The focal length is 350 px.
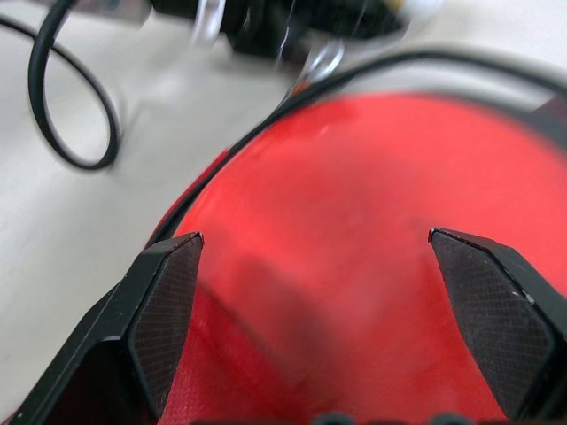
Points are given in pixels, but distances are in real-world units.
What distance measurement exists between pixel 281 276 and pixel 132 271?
55mm

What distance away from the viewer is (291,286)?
0.380 feet

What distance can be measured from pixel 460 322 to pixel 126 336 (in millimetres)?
79

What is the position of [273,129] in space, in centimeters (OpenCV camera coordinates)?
(-0.3, -3.8, 16.1)

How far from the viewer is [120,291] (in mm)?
69

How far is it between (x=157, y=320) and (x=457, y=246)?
77mm

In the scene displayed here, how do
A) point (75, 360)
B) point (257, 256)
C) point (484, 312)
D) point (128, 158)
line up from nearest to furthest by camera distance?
1. point (75, 360)
2. point (484, 312)
3. point (257, 256)
4. point (128, 158)

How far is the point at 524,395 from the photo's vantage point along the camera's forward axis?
0.065m

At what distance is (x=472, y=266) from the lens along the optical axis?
8.4 centimetres

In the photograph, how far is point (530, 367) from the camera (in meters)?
0.064

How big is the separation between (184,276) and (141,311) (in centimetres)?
2.6

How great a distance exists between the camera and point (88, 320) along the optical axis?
0.064 meters

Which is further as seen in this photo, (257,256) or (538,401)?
(257,256)

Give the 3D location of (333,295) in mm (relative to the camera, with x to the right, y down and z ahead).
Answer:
(17, 26, 111)

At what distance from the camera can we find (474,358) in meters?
0.081

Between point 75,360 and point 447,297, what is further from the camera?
point 447,297

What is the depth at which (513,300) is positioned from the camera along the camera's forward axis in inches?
2.72
